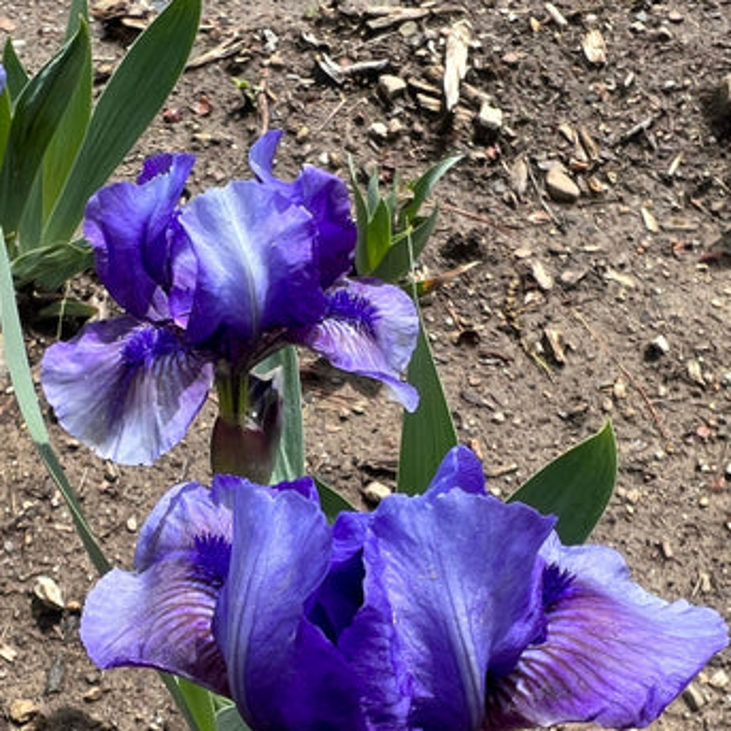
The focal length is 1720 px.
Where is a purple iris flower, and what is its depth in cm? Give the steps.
Position in the image: (215, 302)
Opposite edges: (41, 379), (351, 243)
Size in pixels = sqrt((351 - 41)^2 + (379 - 243)^2) = 339 px
True size: about 6.3 cm
Distance = focal length * true size / size in pixels = 1720 * 6.3 / 339 = 32.0 cm
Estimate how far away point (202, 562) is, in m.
0.283
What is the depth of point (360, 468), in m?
0.450
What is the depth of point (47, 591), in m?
0.410
